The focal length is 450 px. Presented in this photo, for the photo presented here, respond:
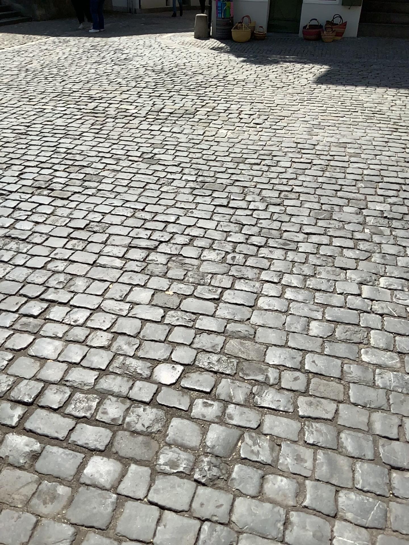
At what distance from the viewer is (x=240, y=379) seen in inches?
79.6

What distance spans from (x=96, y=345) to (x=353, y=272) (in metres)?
1.53

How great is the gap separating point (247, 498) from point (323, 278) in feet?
4.58

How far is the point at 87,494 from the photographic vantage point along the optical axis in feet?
5.17

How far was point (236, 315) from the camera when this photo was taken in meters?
2.38

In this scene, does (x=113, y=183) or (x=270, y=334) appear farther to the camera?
(x=113, y=183)

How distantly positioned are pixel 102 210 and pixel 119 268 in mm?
791

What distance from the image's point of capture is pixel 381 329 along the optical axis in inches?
89.8

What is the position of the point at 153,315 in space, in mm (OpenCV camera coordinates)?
(-271, 230, 2365)

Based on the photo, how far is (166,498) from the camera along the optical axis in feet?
5.14

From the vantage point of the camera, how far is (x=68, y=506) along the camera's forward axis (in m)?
1.54

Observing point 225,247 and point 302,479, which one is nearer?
point 302,479

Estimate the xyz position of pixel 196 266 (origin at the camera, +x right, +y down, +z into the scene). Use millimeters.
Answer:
(-57, -29, 2738)

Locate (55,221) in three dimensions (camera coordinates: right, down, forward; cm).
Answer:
(-106, -35, 320)

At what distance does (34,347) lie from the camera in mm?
2166

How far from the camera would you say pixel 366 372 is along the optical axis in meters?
2.05

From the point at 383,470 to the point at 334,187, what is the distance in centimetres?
249

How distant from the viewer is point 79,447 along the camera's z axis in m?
1.73

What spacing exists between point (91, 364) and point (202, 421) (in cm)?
59

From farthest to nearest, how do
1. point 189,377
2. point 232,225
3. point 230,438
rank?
point 232,225, point 189,377, point 230,438

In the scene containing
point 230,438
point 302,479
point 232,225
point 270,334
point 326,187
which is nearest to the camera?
point 302,479

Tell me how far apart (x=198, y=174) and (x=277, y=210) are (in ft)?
2.76
